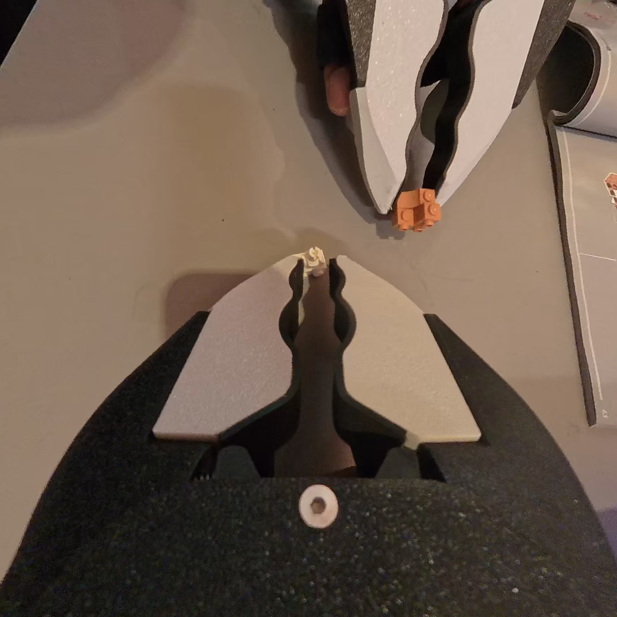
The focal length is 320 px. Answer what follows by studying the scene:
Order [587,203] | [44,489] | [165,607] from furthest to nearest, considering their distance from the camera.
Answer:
1. [587,203]
2. [44,489]
3. [165,607]

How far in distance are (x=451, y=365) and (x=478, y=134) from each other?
11.2 centimetres

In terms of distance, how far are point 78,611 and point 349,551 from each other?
34mm

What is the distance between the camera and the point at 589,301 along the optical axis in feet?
0.587

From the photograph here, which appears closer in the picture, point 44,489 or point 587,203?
point 44,489

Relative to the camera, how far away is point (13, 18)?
0.168 metres

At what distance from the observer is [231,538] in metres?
0.049

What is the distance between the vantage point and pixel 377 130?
0.127 metres

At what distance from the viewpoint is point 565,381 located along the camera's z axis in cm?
17.0

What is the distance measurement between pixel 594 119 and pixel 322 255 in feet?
0.643

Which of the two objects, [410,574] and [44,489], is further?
[44,489]

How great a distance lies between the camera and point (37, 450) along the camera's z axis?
0.132m

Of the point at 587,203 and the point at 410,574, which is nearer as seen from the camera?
the point at 410,574

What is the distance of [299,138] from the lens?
17.6cm

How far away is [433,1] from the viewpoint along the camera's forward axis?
0.353 ft

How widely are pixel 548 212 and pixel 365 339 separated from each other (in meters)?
0.182

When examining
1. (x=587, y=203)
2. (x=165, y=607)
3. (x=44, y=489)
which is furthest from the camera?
(x=587, y=203)

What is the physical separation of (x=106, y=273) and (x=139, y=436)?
10.8 centimetres

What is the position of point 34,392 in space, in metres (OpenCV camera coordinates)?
(-0.108, 0.032, 0.135)

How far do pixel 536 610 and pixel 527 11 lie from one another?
0.580ft

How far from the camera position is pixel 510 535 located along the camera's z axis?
49 mm

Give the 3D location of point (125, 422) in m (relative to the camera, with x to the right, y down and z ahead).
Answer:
(-0.036, 0.022, 0.068)

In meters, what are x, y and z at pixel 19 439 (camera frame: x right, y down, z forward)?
(-0.110, 0.049, 0.132)
